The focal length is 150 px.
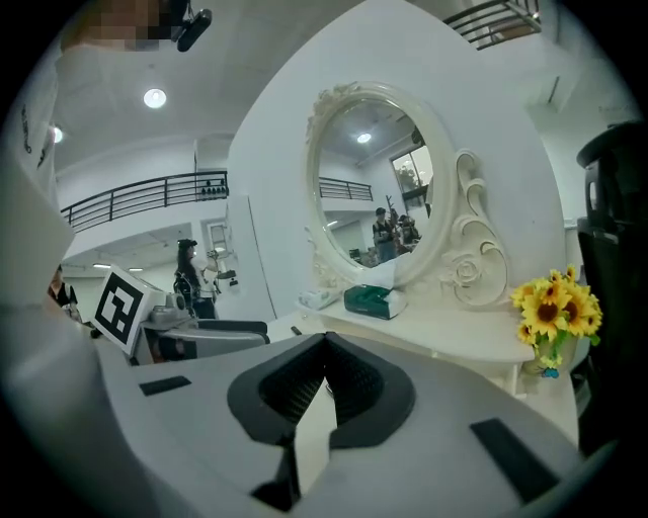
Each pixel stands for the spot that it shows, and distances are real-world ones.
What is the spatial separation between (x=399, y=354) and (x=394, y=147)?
46.7 cm

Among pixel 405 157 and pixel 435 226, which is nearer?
pixel 435 226

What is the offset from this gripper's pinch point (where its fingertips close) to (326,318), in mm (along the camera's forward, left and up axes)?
(412, -12, -157)

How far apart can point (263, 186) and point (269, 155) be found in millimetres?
277

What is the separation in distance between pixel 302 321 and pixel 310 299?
0.171 meters

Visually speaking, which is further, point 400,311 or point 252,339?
point 400,311

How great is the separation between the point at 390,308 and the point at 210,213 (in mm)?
3902

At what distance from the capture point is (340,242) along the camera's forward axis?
23.28 inches

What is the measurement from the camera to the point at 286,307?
4.386 ft

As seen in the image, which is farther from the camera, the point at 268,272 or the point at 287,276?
the point at 268,272

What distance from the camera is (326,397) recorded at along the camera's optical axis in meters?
0.249

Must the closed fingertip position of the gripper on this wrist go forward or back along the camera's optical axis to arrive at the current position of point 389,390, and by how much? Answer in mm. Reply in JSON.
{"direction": "back", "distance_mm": 61}

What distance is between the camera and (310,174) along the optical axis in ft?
1.921

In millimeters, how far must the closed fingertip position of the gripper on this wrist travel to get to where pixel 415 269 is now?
316

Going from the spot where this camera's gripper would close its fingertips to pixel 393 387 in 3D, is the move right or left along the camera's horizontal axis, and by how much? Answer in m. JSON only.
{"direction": "right", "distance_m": 0.034}

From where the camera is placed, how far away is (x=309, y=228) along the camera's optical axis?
0.639 m

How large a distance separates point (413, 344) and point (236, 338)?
0.294 metres

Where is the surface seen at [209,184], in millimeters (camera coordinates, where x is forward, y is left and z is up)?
(3048, 2875, 1835)

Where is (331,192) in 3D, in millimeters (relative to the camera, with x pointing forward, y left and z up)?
(572, -25, 258)

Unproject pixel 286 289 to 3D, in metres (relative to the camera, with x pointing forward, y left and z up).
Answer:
(1.222, 0.321, -0.257)

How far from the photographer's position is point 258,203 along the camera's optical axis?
1343mm

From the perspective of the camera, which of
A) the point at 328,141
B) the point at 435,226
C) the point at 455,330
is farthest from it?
the point at 328,141

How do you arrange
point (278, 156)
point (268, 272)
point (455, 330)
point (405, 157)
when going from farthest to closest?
point (268, 272)
point (278, 156)
point (405, 157)
point (455, 330)

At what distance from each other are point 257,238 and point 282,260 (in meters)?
0.691

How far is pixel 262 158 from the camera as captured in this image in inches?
41.33

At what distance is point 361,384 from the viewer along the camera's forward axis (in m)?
0.065

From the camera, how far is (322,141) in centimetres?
52.1
